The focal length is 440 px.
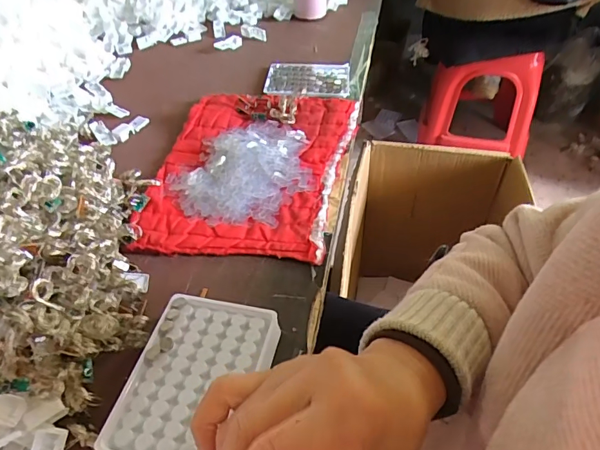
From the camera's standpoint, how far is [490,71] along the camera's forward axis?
1373 mm

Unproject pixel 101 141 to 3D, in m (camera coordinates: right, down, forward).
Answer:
(-0.265, -0.112, 0.593)

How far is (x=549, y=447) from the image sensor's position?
18.4cm

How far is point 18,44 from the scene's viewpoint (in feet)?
2.16

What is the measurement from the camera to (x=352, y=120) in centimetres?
60.6

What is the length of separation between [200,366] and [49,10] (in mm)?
688

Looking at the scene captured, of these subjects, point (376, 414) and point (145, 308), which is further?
point (145, 308)

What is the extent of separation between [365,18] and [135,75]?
0.45 m

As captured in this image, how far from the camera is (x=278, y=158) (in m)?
0.54

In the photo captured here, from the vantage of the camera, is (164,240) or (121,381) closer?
(121,381)

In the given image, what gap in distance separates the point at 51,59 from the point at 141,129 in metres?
0.21

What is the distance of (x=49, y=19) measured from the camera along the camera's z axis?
70.4 centimetres

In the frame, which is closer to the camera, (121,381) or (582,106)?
(121,381)

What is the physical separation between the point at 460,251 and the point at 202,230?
0.26m

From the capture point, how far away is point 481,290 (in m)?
0.31

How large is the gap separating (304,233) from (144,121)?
0.32 metres

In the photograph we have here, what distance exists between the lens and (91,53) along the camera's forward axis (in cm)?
74.1

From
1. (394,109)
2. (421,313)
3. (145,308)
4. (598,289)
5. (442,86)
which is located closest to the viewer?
(598,289)

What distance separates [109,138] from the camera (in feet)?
1.94

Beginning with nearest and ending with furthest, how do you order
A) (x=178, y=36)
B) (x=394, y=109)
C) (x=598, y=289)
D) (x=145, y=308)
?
(x=598, y=289) → (x=145, y=308) → (x=178, y=36) → (x=394, y=109)

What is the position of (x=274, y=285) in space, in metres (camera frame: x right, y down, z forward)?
(-0.024, 0.058, 0.422)

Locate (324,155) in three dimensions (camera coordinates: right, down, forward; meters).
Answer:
(0.031, -0.087, 0.549)

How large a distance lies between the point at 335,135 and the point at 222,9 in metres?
0.47
